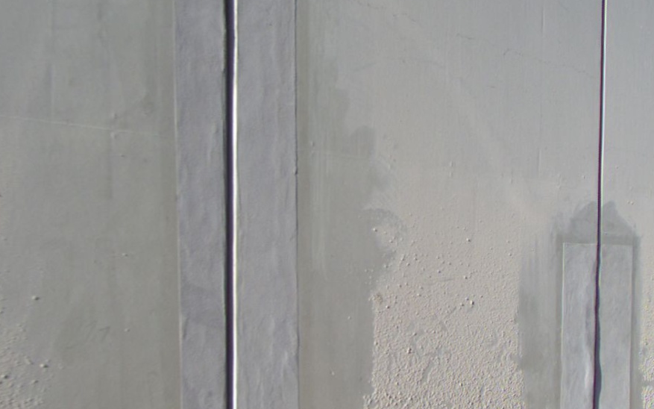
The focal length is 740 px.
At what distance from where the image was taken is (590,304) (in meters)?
3.30

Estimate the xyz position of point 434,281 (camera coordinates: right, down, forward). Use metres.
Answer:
(0.38, 0.26, 2.63)

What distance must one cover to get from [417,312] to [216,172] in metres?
0.95

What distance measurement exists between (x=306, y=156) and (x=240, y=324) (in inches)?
20.5

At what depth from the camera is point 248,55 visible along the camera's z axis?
6.88 ft

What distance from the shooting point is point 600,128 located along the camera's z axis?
133 inches

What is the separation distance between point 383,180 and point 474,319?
663 mm

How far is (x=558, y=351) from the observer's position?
3140 mm

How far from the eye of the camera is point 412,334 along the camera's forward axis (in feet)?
8.31

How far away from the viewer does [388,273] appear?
2.48 metres

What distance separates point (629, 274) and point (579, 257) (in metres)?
0.48

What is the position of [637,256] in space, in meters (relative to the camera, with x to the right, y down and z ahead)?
(1.51, 0.24, 3.60)

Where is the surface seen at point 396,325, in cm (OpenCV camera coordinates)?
(24, 40, 249)

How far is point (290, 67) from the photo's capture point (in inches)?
85.9

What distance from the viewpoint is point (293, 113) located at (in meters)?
2.22

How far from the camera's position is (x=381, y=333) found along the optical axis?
95.5 inches
